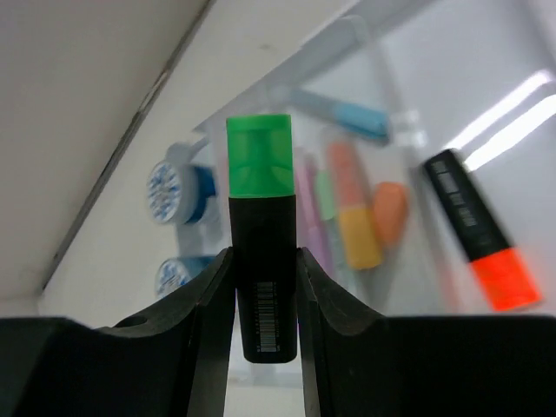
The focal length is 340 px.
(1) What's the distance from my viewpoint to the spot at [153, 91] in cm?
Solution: Around 50.3 cm.
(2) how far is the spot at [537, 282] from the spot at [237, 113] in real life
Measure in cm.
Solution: Around 27.9 cm.
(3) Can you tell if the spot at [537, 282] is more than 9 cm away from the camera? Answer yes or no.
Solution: Yes.
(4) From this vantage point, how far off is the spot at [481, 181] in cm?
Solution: Around 22.0 cm.
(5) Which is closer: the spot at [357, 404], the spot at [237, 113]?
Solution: The spot at [357, 404].
